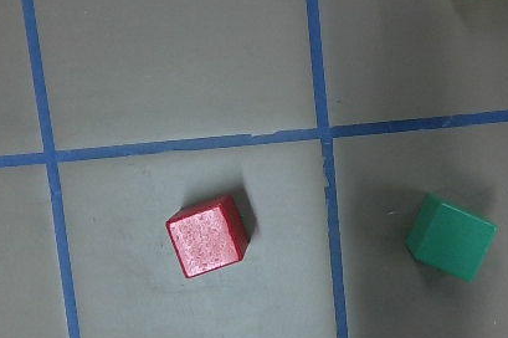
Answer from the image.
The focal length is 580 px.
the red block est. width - 2.4 inches
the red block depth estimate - 17.9 inches
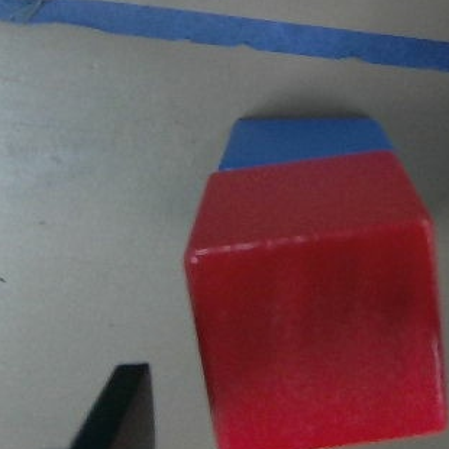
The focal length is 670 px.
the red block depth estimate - 5.0 inches
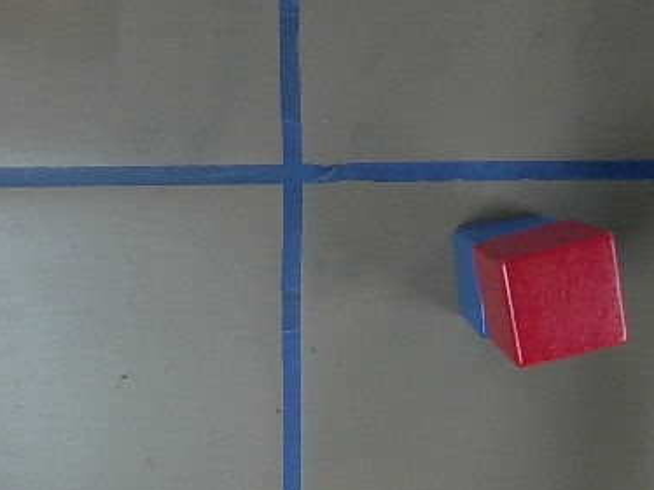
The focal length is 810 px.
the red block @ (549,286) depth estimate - 13.5 inches
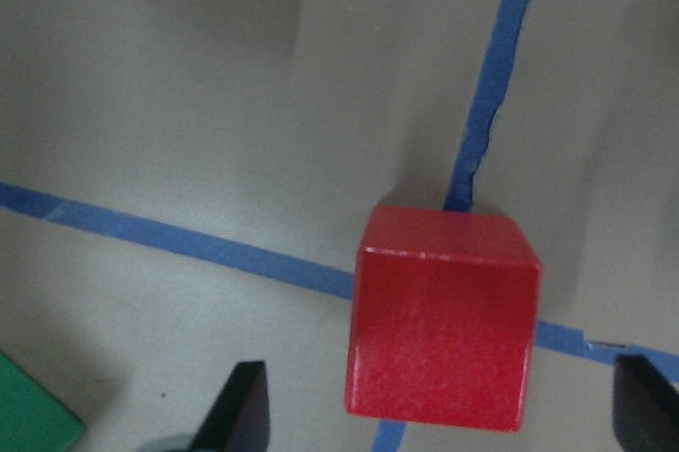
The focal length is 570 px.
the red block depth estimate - 5.9 inches
